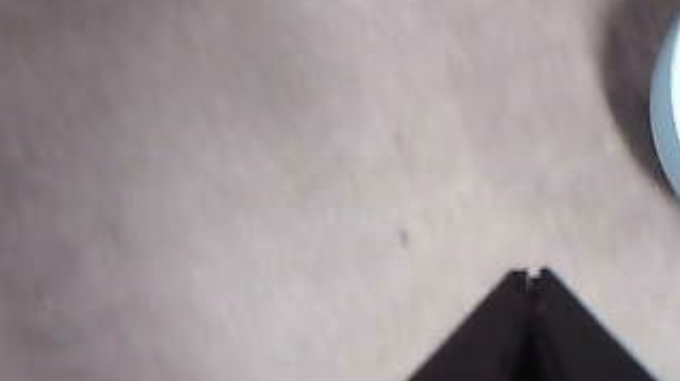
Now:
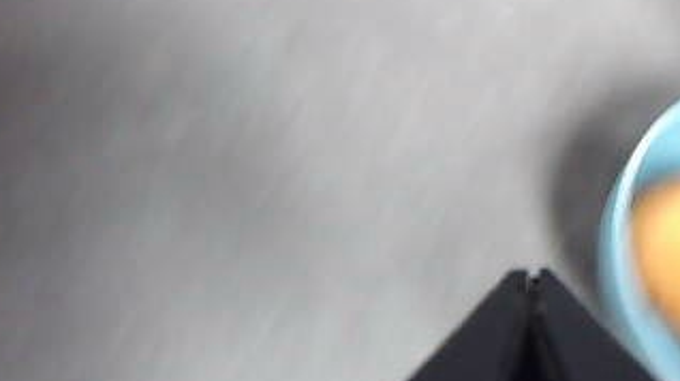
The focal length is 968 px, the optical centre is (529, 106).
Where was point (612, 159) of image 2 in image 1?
[672, 5]
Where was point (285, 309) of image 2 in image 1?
[333, 116]
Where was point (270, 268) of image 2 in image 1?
[321, 75]
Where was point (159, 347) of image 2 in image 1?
[209, 138]
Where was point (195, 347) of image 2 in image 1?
[244, 142]
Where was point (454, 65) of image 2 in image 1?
out of view
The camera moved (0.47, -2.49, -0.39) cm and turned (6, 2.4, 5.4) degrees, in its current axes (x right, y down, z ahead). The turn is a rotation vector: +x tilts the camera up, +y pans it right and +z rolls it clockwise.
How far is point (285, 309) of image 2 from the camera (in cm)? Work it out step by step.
Match in image 1: (333, 116)
Lens distortion: small
Without the rotation = (333, 116) rotated by (-6, -2.4, -5.4) degrees = (295, 239)
Parallax in y = 239 - 309 = -70 px
Pixels from centre = 239 - 106 = 133 px
Depth = (focal length * move down - pixels from centre * move ahead) / parallax = (968 * (-2.49) - 133 * (-0.39)) / (-70) = (-2410.32 - (-51.87)) / (-70) = -2358.45 / (-70) = 33.7 cm
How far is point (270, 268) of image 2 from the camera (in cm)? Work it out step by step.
Match in image 1: (321, 75)
Lens distortion: small
Without the rotation = (321, 75) rotated by (-6, -2.4, -5.4) degrees = (280, 199)
Parallax in y = 199 - 268 = -69 px
Pixels from centre = 199 - 106 = 93 px
Depth = (focal length * move down - pixels from centre * move ahead) / parallax = (968 * (-2.49) - 93 * (-0.39)) / (-69) = (-2410.32 - (-36.27)) / (-69) = -2374.05 / (-69) = 34.4 cm
